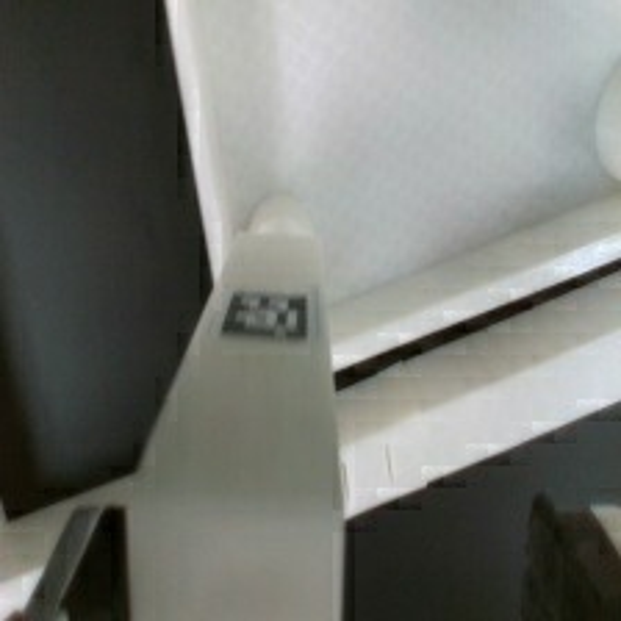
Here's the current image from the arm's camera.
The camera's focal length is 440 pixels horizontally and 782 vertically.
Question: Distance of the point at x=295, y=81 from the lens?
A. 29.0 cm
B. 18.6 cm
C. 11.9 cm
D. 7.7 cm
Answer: B

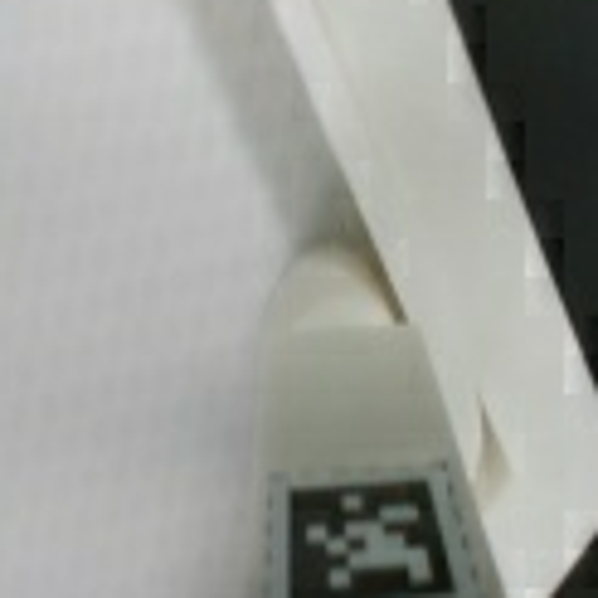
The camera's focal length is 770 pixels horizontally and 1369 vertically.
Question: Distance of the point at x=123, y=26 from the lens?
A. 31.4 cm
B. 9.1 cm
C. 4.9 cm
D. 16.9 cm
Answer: D

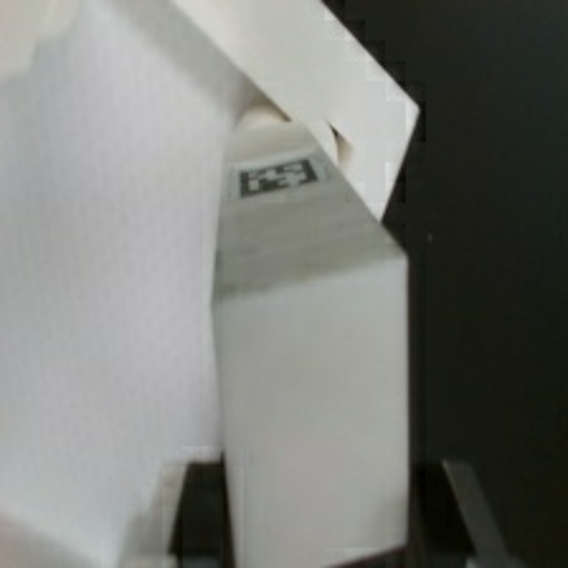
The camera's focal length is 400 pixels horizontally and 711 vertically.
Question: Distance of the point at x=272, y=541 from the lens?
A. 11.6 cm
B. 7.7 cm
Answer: B

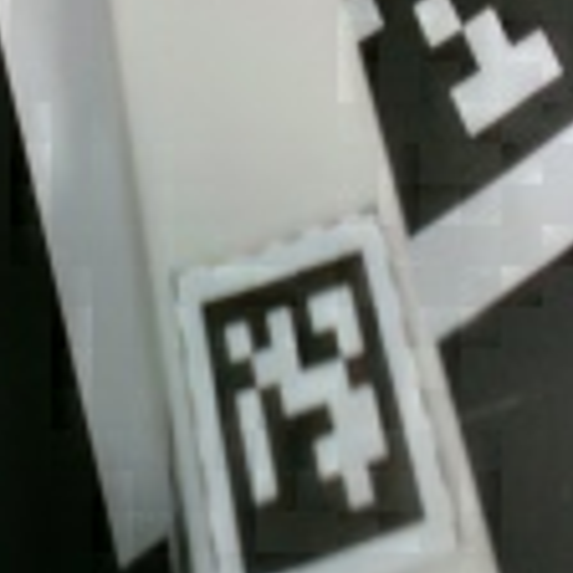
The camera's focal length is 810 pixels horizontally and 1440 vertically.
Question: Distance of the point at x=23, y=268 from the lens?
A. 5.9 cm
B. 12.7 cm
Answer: B

